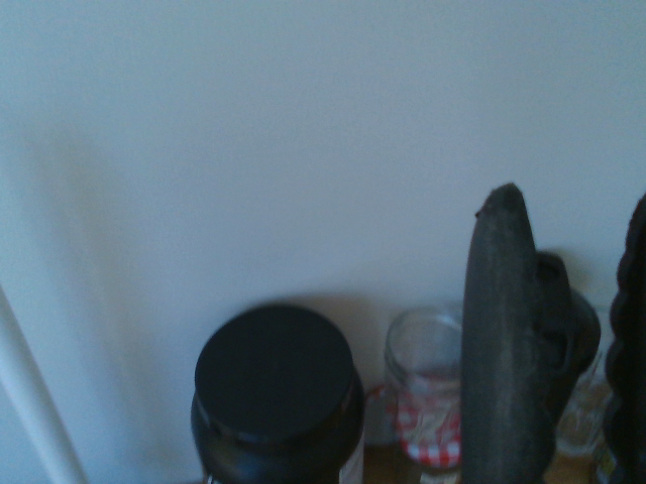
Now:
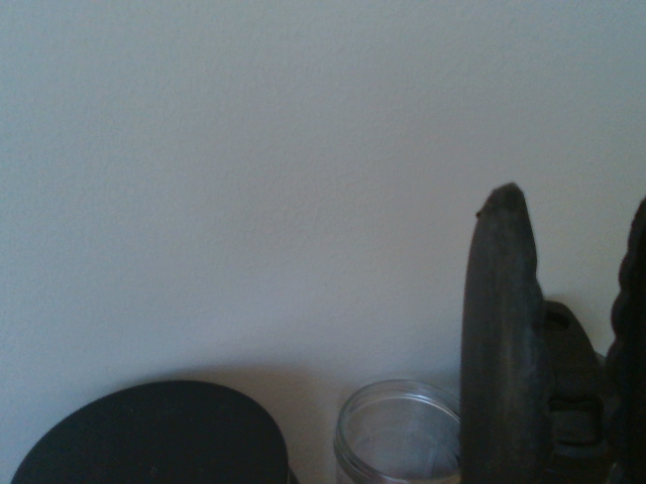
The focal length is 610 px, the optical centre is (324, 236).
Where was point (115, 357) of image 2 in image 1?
[245, 288]
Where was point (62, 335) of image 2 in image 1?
[213, 275]
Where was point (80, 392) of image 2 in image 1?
[222, 308]
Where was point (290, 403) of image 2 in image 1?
[357, 317]
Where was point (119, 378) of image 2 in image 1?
[247, 300]
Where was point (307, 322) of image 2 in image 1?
[370, 268]
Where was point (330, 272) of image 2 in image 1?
[387, 238]
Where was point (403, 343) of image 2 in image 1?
[438, 281]
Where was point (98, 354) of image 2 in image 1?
[234, 286]
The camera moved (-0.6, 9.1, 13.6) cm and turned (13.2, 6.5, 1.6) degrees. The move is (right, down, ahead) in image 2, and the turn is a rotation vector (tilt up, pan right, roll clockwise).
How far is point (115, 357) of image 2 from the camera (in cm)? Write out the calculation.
In image 1: (245, 288)
Lens distortion: small
Corrected for the turn = (245, 288) rotated by (-13.2, -6.5, -1.6) degrees = (171, 441)
Disparity in y = 441 − 357 = 84 px
Pixels from centre = 441 − 236 = 205 px
Depth = (focal length × move down − pixels from centre × move ahead) / disparity = (610 × 9.1 − 205 × 13.6) / 84 = (5551 − 2788) / 84 = 2763 / 84 = 32.9 cm
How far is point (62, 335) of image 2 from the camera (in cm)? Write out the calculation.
In image 1: (213, 275)
Lens distortion: small
Corrected for the turn = (213, 275) rotated by (-13.2, -6.5, -1.6) degrees = (136, 429)
Disparity in y = 429 − 335 = 94 px
Pixels from centre = 429 − 236 = 193 px
Depth = (focal length × move down − pixels from centre × move ahead) / disparity = (610 × 9.1 − 193 × 13.6) / 94 = (5551 − 2624.8) / 94 = 2926.2 / 94 = 31.1 cm
